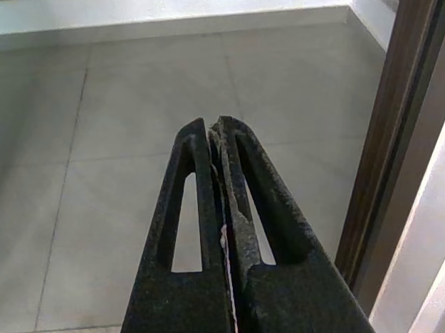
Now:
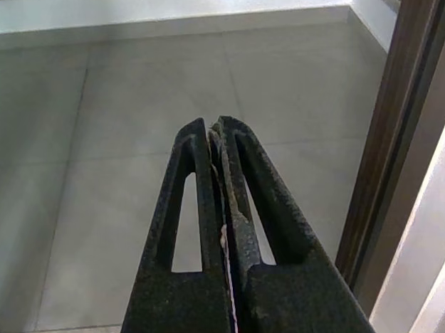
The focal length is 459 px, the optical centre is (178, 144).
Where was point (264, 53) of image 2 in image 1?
[263, 53]
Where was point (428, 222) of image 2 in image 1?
[428, 221]
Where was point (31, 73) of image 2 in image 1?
[31, 74]
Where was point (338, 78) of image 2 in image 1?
[338, 78]
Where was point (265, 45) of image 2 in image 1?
[264, 45]
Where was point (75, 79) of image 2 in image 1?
[75, 80]
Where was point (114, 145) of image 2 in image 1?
[114, 145]
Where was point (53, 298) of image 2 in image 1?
[53, 298]
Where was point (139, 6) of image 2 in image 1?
[138, 7]
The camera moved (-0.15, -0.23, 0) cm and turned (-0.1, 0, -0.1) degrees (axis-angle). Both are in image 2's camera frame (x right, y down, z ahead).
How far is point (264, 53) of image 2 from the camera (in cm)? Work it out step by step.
Match in image 1: (263, 53)
Lens distortion: small
Corrected for the turn = (263, 53) rotated by (0.1, 0, 0.1) degrees = (263, 52)
Shift in x = 263 - 264 = -1 px, too small to triangulate
Depth by eye ≈ 185.6 cm
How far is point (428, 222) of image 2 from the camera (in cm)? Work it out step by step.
Match in image 1: (428, 221)
Lens distortion: small
Corrected for the turn = (428, 221) rotated by (0.1, 0, 0.1) degrees = (428, 221)
Shift in y = 221 - 222 = -1 px, too small to triangulate
Depth by eye ≈ 64.3 cm
